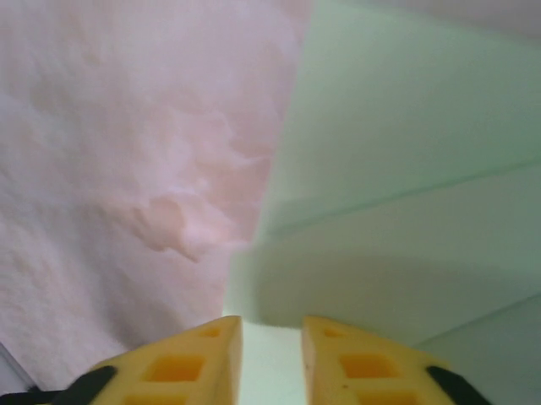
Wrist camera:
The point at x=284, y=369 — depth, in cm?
12.1cm

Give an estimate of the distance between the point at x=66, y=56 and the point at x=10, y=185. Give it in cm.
15.8cm

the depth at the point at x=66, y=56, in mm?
155mm

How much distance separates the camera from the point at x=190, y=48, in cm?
10.7cm

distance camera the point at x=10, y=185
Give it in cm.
25.7cm

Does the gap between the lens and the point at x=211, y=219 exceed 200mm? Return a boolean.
False

